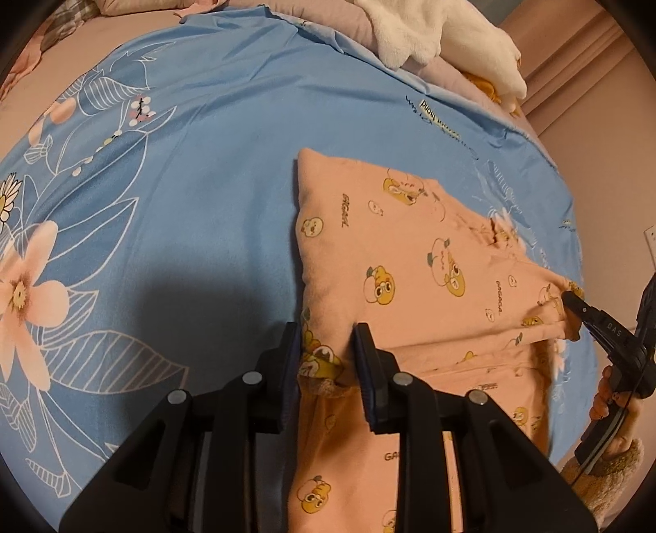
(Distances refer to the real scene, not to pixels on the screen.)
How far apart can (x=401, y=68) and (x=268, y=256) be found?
449 mm

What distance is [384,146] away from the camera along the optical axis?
225 millimetres

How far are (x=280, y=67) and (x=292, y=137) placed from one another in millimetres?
125

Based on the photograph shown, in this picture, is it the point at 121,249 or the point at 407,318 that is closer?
the point at 121,249

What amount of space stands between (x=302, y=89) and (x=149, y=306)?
227 millimetres

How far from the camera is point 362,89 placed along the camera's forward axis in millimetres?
239

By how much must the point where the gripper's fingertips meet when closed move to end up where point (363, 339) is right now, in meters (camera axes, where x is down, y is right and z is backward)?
(-0.005, 0.014, 0.029)

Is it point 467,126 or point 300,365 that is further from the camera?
point 467,126

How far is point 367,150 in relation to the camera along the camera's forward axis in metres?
0.210

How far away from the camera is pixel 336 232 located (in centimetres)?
13.5

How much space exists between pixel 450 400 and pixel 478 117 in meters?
0.543

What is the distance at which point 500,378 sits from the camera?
0.180 m

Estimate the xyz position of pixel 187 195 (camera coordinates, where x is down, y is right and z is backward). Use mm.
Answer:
(-44, -86, -130)

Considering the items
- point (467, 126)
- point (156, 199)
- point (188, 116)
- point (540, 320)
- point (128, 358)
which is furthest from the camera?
point (467, 126)

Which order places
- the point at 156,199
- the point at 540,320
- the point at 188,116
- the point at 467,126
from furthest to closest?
the point at 467,126
the point at 540,320
the point at 188,116
the point at 156,199

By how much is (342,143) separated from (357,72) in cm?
18.5

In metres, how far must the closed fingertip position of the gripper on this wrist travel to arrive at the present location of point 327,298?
0.024

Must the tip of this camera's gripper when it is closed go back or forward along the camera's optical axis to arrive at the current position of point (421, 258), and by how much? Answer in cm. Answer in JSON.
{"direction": "forward", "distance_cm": 4.2}

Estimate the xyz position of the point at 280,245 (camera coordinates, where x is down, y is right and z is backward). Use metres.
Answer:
(-0.014, -0.029, -0.145)

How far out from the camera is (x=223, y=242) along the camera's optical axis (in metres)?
0.131

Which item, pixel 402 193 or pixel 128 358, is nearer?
pixel 128 358

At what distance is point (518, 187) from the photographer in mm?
406

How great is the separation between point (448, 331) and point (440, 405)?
0.330ft

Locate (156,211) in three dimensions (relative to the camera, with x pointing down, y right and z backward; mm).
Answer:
(-33, -101, -119)

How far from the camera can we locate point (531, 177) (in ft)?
1.468

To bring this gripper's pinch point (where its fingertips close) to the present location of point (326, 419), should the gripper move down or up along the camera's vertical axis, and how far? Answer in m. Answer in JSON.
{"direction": "down", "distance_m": 0.044}

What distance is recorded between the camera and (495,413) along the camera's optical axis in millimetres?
54
